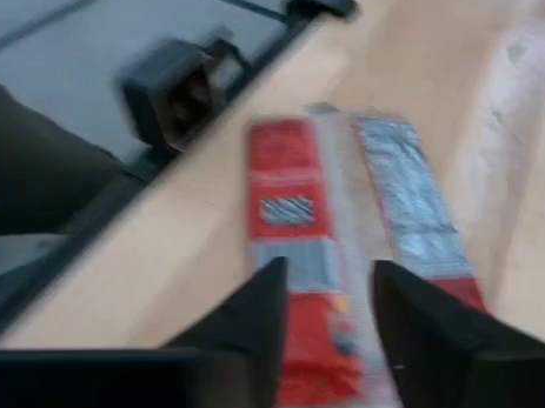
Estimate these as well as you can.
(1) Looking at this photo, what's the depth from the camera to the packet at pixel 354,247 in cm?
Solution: About 18.0 cm.
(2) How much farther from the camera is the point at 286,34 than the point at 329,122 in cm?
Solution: About 6.2 cm further away.
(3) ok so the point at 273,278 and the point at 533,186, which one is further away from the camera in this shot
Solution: Looks like the point at 533,186.
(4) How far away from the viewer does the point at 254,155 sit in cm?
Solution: 21.7 cm or so.
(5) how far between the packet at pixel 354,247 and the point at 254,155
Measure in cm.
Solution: I'd say 7.8 cm.
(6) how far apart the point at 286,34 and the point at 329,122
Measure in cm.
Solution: Straight line: 10.5 cm.
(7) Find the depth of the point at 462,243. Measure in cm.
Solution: Around 18.8 cm.
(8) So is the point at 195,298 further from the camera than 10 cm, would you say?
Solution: yes
